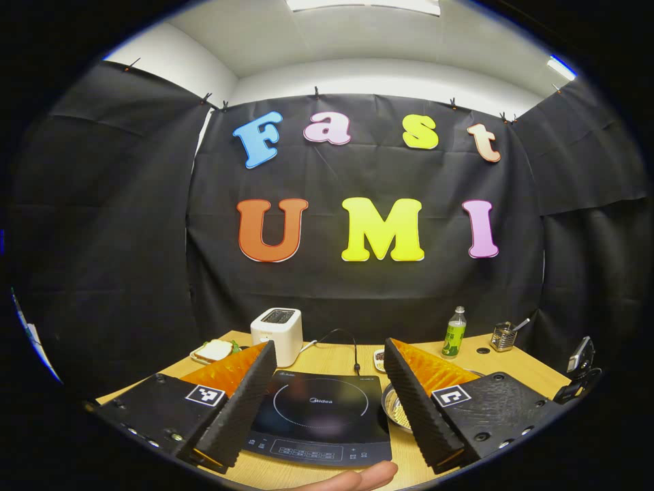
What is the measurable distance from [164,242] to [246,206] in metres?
0.405

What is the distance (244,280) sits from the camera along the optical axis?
2.822 ft

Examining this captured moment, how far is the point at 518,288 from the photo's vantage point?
2.371 ft

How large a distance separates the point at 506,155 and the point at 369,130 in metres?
0.748

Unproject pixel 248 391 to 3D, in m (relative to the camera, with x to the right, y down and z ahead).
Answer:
(-0.039, 0.080, 0.078)

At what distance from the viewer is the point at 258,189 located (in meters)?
0.911

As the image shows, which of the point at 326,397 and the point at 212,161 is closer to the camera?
the point at 326,397

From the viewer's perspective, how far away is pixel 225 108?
0.951 meters

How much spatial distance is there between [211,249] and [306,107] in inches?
36.11

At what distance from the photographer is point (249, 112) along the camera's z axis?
0.937m

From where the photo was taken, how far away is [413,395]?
7.1cm

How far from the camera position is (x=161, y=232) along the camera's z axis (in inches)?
27.80

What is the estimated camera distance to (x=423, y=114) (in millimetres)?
843

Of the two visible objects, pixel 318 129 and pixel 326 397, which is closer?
pixel 326 397

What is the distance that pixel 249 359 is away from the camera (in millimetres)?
109

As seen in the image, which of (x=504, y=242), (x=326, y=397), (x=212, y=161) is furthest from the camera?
(x=212, y=161)

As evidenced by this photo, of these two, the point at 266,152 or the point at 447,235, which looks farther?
the point at 266,152

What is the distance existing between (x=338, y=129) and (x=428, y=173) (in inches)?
18.88

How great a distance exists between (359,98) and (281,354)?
1.302m

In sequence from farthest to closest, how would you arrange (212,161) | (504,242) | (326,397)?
(212,161) > (504,242) > (326,397)

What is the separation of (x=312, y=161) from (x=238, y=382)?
95.6cm

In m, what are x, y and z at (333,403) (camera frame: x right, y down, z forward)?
(0.009, 0.372, 0.340)

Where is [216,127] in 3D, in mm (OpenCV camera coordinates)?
(-618, -741, 929)
